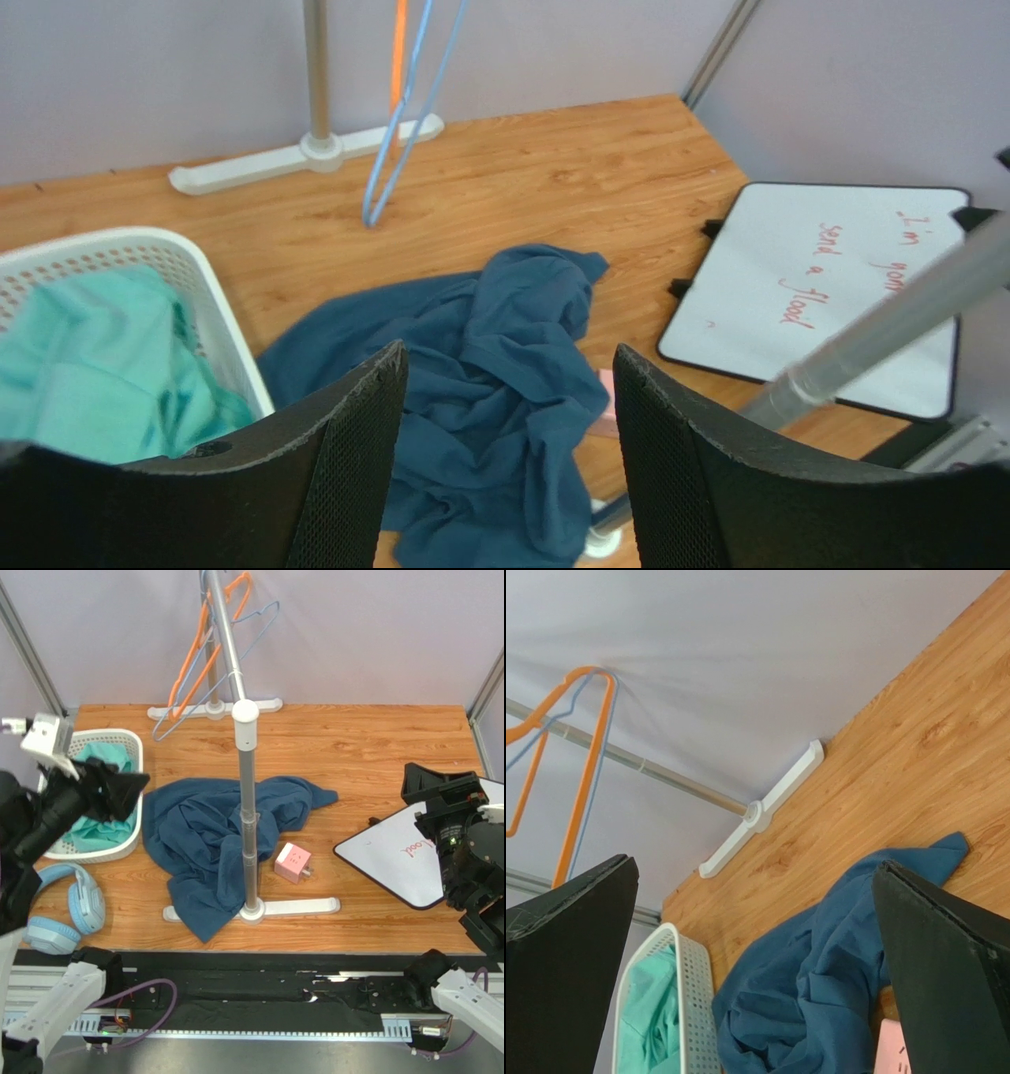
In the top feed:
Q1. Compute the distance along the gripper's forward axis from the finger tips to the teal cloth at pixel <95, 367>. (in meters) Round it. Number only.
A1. 0.12

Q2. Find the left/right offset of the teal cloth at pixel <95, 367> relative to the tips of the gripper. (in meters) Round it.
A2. 0.32 left

